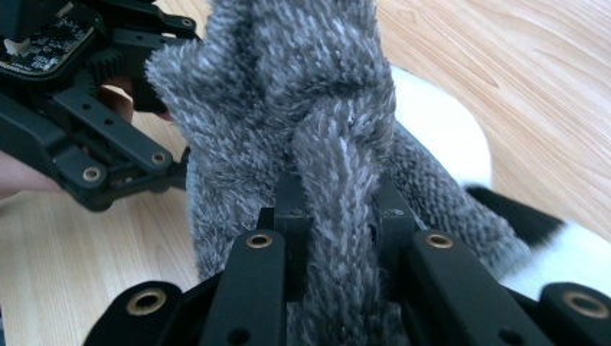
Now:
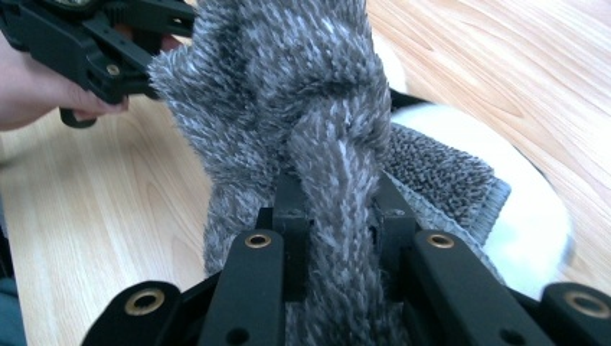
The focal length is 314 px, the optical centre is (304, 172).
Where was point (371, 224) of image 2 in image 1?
moved
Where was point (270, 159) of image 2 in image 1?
moved
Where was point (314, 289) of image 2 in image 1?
moved
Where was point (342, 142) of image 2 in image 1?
moved
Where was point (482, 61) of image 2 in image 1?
[559, 104]
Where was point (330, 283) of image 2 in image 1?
moved
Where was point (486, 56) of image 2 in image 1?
[565, 98]
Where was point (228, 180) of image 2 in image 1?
moved
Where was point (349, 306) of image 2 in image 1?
moved
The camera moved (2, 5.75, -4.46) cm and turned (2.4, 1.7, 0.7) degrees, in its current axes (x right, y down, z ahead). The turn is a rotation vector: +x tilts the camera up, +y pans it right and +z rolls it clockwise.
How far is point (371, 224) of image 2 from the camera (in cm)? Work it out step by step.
Match in image 1: it moved, so can't triangulate
Depth ≈ 7.8 cm
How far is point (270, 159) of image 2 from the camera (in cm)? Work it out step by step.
Match in image 1: it moved, so can't triangulate
Depth ≈ 10.8 cm
